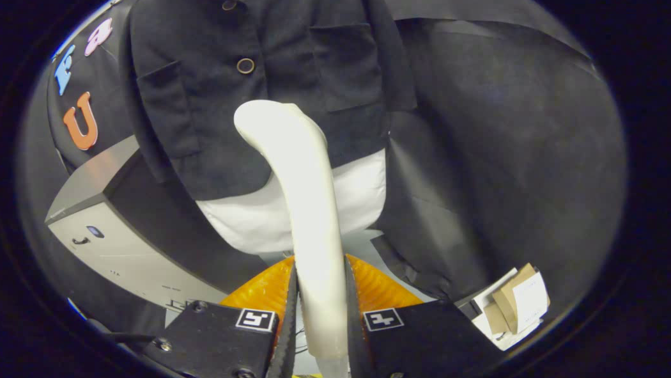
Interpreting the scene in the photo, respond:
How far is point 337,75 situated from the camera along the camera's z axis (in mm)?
231

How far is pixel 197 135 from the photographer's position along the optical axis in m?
0.216

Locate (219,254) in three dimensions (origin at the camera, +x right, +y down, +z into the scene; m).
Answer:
(-0.306, 0.209, 0.462)

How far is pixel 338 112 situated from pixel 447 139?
41.9cm

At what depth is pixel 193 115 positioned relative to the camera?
200 mm

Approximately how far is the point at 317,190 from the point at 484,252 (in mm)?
787

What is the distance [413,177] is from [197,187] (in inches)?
29.06

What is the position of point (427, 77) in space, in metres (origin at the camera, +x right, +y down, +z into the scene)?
(0.258, -0.339, 0.437)

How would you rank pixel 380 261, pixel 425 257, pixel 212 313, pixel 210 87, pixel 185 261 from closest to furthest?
pixel 212 313 < pixel 210 87 < pixel 185 261 < pixel 425 257 < pixel 380 261

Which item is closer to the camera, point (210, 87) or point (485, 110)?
point (210, 87)

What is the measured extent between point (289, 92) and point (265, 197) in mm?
177

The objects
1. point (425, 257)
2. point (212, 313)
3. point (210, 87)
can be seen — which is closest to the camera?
point (212, 313)

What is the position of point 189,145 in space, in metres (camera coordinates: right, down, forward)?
(-0.195, -0.064, 0.219)

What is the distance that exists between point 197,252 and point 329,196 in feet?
1.335

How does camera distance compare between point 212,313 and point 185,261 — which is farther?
point 185,261

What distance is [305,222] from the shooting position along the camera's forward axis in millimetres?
120

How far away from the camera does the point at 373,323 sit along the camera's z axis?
0.213 ft

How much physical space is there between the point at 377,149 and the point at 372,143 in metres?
0.017

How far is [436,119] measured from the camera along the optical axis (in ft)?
1.692

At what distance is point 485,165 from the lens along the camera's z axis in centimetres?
43.8

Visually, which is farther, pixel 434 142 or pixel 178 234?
pixel 434 142

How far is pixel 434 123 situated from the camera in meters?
0.533

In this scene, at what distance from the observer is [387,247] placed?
1184mm
